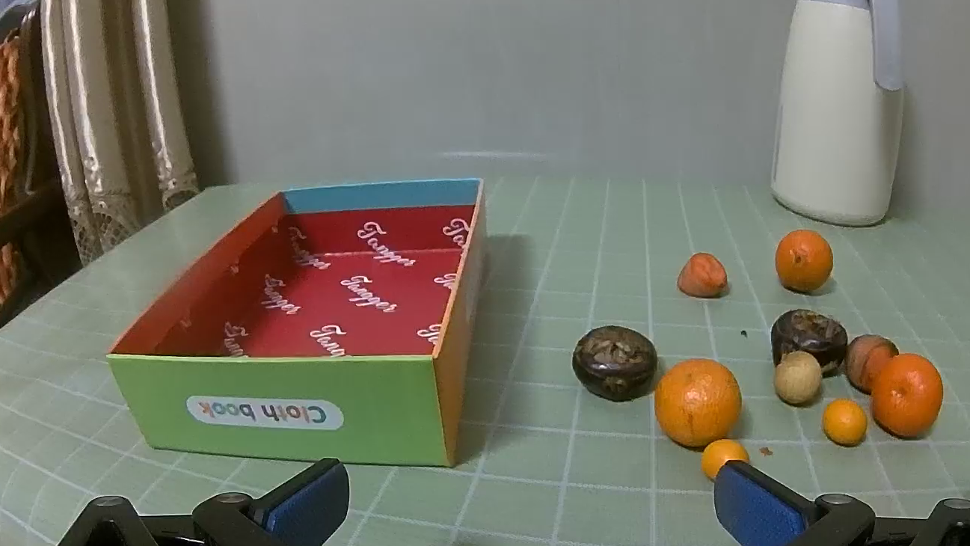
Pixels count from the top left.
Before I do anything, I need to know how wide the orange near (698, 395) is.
Around 0.039 meters, I'd say.
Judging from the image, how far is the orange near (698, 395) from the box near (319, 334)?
It comes to 0.228 meters.
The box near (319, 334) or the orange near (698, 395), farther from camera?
The box, by depth.
